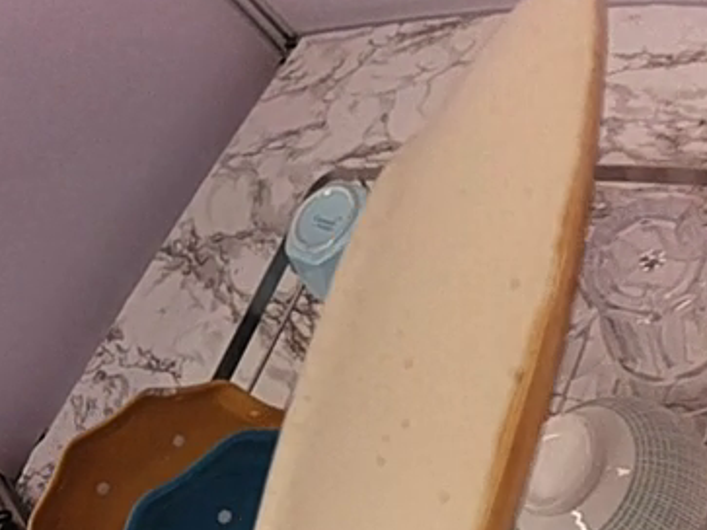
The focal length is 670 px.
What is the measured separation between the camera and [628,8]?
0.554 metres

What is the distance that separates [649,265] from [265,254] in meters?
0.432

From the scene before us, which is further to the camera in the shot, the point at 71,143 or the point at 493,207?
the point at 71,143

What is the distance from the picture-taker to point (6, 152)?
0.721m

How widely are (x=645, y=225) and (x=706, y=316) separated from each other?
0.052 meters

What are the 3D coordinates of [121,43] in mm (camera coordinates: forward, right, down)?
(801, -290, -291)

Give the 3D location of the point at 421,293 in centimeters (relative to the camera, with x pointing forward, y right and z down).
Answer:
(7.2, 0.7, 0.3)

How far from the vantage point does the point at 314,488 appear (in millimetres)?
77

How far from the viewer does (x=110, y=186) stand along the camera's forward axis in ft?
2.694

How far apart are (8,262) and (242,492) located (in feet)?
1.923

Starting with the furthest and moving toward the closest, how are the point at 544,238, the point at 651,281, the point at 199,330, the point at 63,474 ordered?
the point at 199,330 → the point at 63,474 → the point at 651,281 → the point at 544,238

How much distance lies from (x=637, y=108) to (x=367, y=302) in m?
0.481

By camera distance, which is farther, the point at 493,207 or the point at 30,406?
the point at 30,406

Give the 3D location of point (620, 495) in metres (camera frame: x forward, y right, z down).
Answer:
(0.263, 0.117, 0.095)

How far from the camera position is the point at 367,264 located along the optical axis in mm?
89

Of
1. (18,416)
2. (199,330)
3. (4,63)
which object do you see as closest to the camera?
(199,330)

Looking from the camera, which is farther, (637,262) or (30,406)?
(30,406)

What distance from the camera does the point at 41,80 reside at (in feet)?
2.417

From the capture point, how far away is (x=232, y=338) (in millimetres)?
618

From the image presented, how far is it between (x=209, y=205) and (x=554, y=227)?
0.755 meters

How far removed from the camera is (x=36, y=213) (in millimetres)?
758

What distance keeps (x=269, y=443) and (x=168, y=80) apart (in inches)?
26.77

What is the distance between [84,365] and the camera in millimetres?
828
